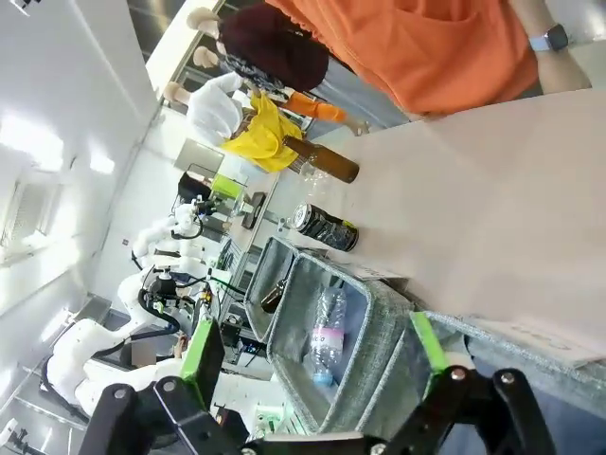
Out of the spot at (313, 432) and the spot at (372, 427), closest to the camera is the spot at (372, 427).
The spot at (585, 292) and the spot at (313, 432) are three hundred seventy-four millimetres apart.
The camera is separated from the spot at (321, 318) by six hundred seven millimetres.
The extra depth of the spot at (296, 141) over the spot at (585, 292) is five hundred twenty-nine millimetres.
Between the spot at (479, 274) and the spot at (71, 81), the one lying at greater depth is the spot at (71, 81).
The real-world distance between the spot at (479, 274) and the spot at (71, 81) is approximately three thousand eighty-seven millimetres.
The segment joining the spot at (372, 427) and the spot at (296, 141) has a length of six hundred fourteen millimetres.
